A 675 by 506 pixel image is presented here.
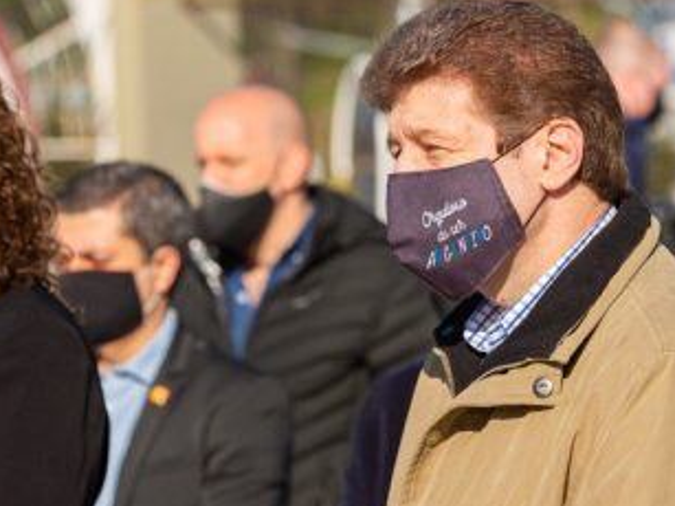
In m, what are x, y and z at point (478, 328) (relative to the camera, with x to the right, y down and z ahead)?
(0.19, 0.10, 3.79)

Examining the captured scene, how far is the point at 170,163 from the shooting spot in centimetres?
1731

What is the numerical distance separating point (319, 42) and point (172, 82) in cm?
6224

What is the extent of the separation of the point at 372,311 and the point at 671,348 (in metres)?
3.67

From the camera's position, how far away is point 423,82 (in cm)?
376

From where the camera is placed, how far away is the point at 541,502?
3503 millimetres

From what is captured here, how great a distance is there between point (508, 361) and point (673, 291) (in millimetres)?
245

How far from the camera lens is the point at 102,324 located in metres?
6.09

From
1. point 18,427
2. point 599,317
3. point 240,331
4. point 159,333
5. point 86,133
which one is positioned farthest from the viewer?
point 86,133

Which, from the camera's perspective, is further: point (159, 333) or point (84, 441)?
point (159, 333)

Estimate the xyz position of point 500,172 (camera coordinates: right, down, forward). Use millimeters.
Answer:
(219, -108, 3694)

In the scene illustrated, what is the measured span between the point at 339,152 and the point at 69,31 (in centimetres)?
1463

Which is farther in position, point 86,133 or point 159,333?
point 86,133

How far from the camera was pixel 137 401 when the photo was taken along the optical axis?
599 centimetres

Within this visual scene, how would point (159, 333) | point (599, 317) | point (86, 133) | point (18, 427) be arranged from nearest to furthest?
point (599, 317) < point (18, 427) < point (159, 333) < point (86, 133)

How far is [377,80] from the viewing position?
151 inches

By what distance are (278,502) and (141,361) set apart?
0.45 metres

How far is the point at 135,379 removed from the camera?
6032 mm

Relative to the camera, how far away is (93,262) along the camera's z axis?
6305mm

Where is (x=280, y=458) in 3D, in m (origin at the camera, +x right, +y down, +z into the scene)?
(-0.12, 0.44, 5.93)

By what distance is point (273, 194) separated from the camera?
749cm

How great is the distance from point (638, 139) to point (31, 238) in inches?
132
